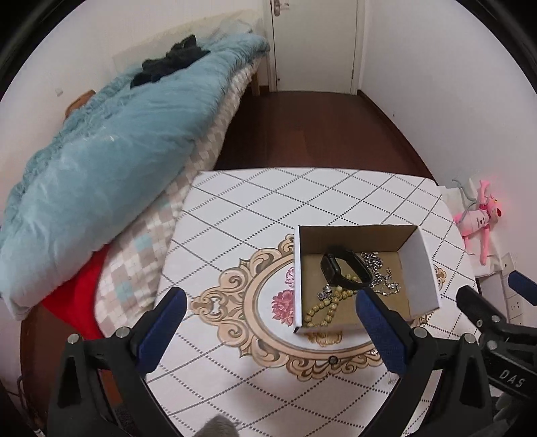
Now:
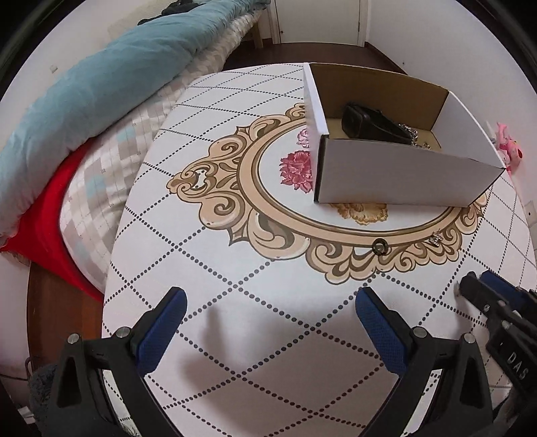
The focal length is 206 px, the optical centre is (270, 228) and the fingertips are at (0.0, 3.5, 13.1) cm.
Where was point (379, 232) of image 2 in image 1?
[334, 350]
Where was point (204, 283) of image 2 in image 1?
[223, 378]
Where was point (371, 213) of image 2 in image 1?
[330, 338]
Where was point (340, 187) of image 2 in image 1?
[311, 326]
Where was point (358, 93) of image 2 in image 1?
[335, 240]
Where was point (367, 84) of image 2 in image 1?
[343, 236]
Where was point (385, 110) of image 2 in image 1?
[357, 247]
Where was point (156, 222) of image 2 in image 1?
[187, 335]
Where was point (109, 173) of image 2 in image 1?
[135, 280]
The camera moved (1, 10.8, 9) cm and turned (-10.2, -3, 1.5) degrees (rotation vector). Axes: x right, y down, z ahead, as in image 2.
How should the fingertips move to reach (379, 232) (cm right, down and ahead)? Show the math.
Match in image 1: (334, 350)
Lens distortion: too large to triangulate
Estimated depth: about 14.6 cm
Right of the camera: about 8.6 cm
Down from the camera: about 0.3 cm
From the fingertips = (right, down, depth) - fingertips = (8.6, 0.3, 14.6) - (0.0, 3.5, 13.1) = (8.6, -3.2, 1.5) cm
Between the fingers? no
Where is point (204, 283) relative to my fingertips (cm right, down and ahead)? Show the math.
Match in image 1: (223, 378)
Lens distortion: too large to triangulate
Estimated depth: about 14.6 cm
Right of the camera: about -4.9 cm
Down from the camera: about 4.2 cm
From the fingertips = (right, down, depth) - fingertips = (-4.9, 4.2, 14.6) - (0.0, 3.5, 13.1) = (-4.9, 0.7, 1.5) cm
Between the fingers? maybe
